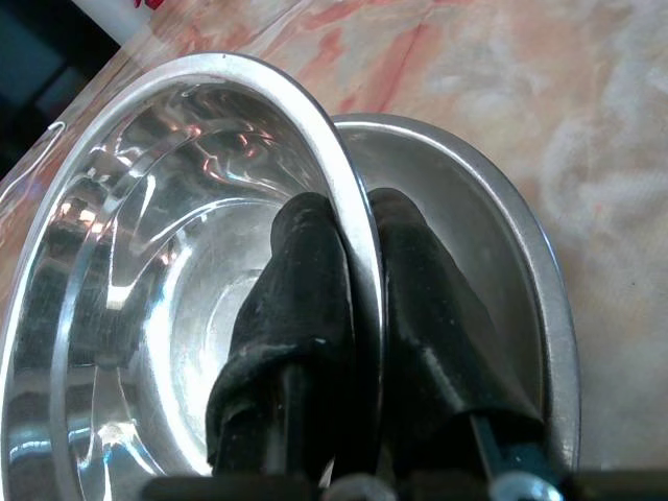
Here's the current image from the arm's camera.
* **extra depth of the spot at (x=606, y=42) over the spot at (x=525, y=278):** 5.6 cm
* **extra depth of the spot at (x=179, y=210) over the spot at (x=332, y=176):** 7.8 cm
* **extra depth of the spot at (x=461, y=74) over the spot at (x=541, y=112):** 3.1 cm
* **depth of the spot at (x=495, y=106):** 16.7 cm
* **direct distance the spot at (x=525, y=278)–the spot at (x=495, y=106):** 9.6 cm
